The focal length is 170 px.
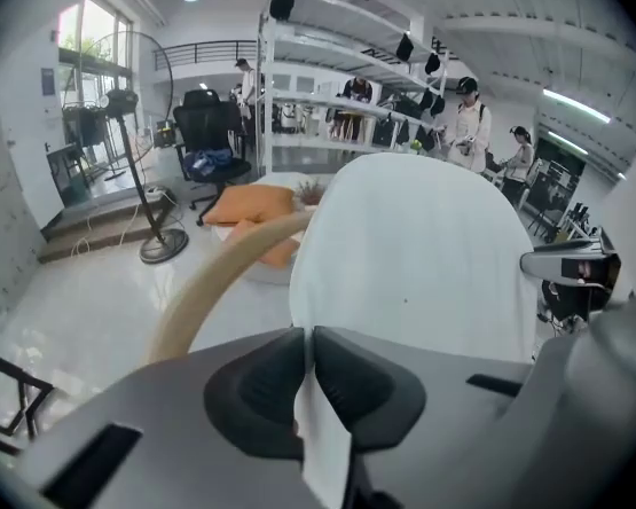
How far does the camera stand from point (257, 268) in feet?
3.12

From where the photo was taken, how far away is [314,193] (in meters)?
1.23

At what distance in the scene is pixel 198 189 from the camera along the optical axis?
1649 millimetres

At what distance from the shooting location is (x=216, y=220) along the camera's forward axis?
997mm

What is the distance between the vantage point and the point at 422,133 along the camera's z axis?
1.71 meters

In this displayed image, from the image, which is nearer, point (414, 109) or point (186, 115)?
point (186, 115)

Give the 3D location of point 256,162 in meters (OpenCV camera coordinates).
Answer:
(-0.660, -0.989, 1.645)

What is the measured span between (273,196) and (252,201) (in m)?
0.14

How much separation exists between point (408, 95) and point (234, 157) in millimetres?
2571

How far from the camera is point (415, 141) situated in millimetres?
1390

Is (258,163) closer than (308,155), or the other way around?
(258,163)

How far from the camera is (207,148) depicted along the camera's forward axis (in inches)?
53.38

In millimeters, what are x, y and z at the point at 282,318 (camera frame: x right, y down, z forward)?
(-188, 345, 902)

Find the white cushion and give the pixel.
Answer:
(418,263)

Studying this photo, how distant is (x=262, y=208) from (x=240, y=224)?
18.6 cm

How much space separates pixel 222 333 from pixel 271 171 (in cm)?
129.9

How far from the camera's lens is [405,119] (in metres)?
1.52

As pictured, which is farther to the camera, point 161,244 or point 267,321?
point 161,244
